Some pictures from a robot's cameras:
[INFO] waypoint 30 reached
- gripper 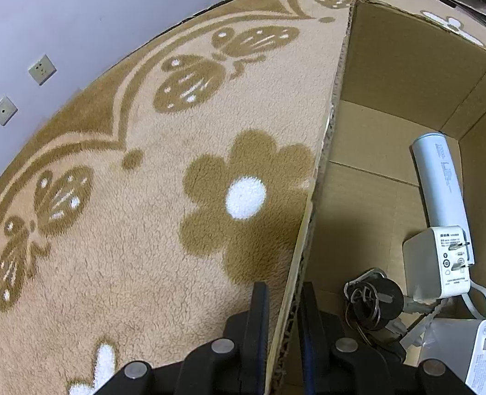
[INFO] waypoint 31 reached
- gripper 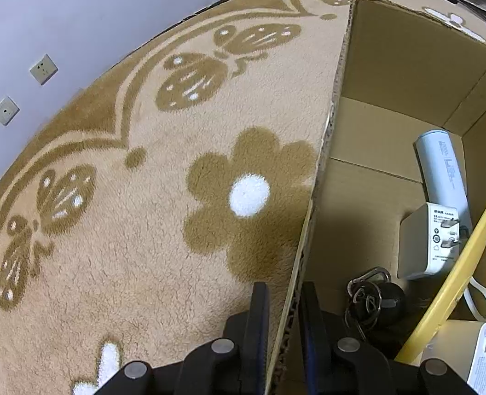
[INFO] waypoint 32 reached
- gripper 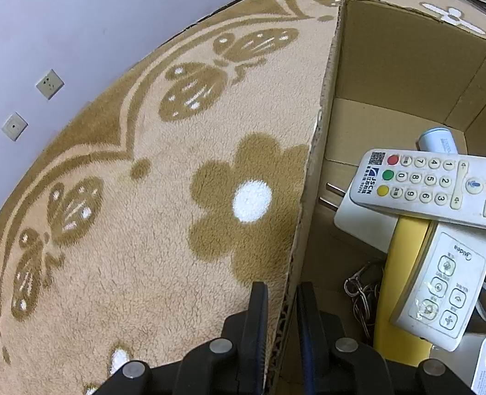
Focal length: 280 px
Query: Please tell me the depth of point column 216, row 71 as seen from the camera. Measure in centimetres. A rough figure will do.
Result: Close to 31 centimetres.
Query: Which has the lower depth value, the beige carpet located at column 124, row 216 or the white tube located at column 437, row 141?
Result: the white tube
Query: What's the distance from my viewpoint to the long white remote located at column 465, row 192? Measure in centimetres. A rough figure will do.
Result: 11 centimetres from the camera.
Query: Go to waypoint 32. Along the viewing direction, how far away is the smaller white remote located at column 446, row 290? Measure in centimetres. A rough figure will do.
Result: Somewhere near 13 centimetres.
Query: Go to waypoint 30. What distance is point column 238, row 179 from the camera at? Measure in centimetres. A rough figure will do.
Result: Around 23 centimetres.
